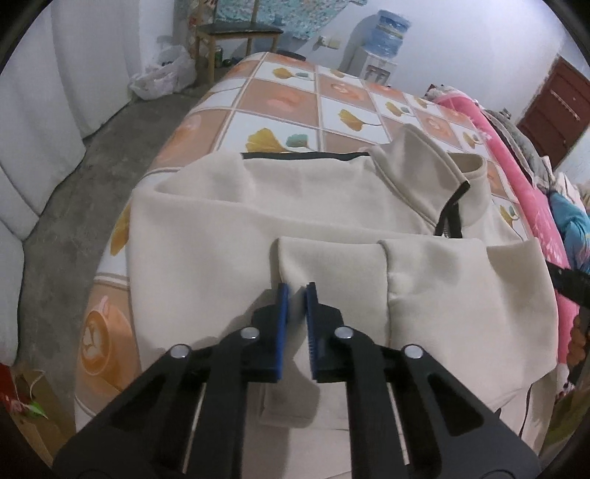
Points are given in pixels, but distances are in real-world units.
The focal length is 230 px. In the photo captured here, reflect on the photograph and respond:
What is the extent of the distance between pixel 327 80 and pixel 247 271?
0.360 m

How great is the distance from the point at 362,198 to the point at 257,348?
0.483 feet

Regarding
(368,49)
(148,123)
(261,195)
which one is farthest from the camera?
(368,49)

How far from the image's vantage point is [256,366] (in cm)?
6.2

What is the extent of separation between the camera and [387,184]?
0.188 m

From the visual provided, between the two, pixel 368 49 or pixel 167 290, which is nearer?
pixel 167 290

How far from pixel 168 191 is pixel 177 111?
1150 millimetres

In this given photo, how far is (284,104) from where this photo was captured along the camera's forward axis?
246 mm

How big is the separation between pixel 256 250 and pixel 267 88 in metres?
0.242

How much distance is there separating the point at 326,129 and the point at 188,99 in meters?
1.183

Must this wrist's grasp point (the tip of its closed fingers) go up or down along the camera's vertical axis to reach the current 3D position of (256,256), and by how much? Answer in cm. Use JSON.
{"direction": "up", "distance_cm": 2.3}

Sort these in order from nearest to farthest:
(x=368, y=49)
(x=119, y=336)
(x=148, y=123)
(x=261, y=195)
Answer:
(x=119, y=336) → (x=261, y=195) → (x=148, y=123) → (x=368, y=49)

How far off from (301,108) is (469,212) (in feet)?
0.761

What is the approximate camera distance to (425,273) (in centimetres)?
12.5

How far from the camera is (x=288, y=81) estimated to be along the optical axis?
0.284m

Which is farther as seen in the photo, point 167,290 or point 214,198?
point 214,198

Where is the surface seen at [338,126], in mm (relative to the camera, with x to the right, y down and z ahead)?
(51, -133, 250)

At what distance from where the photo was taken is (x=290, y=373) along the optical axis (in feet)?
0.323

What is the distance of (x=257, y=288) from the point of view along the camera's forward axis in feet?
0.406

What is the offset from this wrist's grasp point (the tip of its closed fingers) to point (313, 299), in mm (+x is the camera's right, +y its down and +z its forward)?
(8, -6, -30)

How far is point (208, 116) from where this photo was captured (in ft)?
0.666

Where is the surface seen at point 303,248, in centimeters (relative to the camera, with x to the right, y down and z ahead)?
(0.4, 0.8, 13.2)

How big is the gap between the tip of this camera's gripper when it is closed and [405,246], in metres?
0.076

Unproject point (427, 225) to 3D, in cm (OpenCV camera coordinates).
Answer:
(11.8, -0.9, 18.1)

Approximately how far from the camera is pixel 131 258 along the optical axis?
108mm

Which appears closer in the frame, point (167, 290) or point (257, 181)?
point (167, 290)

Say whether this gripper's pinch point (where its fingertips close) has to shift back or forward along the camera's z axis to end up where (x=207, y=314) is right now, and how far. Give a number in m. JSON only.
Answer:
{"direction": "back", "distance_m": 0.022}
